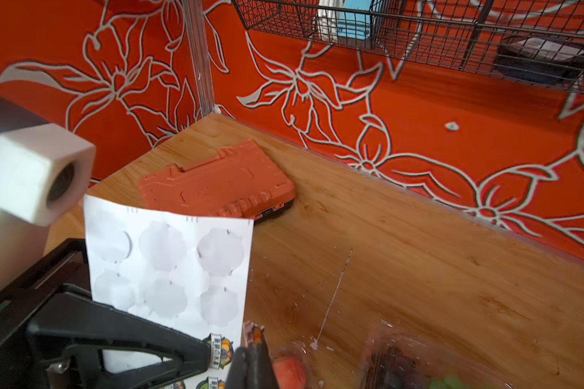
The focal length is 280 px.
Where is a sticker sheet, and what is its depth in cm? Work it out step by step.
Position in the image: (167, 263)
Edges: (92, 294), (242, 316)
Apparent span = √((242 − 92)² + (316 − 294)²) = 152 px
True span ≈ 7.8 cm
Depth = focal length × true span / apparent span = 280 × 7.8 / 152 = 14.4 cm
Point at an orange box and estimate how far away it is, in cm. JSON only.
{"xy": [236, 186], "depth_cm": 52.9}
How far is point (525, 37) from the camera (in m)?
0.311
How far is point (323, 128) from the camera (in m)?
0.665
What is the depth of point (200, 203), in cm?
50.1
